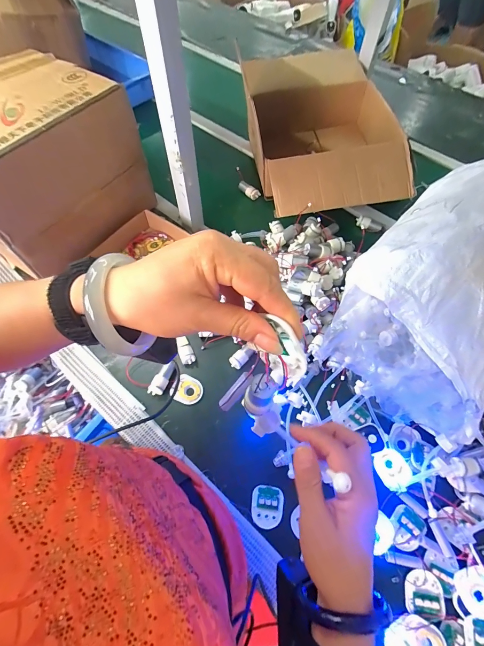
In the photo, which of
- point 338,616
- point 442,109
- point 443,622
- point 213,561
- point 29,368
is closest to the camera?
point 338,616

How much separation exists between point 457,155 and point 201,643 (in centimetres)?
133.3

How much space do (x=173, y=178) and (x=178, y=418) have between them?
477 millimetres

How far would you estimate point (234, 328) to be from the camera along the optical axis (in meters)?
0.193

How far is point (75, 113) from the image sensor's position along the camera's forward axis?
521mm

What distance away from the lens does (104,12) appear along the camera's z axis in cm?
149.6

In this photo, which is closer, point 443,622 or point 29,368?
point 443,622

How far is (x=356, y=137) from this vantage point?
3.017ft

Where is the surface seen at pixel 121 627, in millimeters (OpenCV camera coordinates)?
(-69, 175, 174)

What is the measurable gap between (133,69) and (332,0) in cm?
143.9

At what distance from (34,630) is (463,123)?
141.0 cm

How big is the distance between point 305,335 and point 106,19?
1.917m

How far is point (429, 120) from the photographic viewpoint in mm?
1132

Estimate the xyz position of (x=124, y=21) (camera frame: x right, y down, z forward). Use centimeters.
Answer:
(-57.2, -146.4, 146.6)

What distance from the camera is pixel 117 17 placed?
1471 mm

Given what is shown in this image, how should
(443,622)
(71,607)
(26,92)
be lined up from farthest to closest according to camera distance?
(26,92) > (443,622) > (71,607)

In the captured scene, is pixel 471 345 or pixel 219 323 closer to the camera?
pixel 219 323

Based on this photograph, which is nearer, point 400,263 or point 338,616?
point 338,616

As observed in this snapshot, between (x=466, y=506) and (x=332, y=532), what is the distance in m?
0.399

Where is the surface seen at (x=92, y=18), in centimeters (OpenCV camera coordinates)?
(-72.4, -147.4, 146.4)

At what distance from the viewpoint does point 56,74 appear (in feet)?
1.804

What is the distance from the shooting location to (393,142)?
2.249ft

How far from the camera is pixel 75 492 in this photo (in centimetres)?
20.1
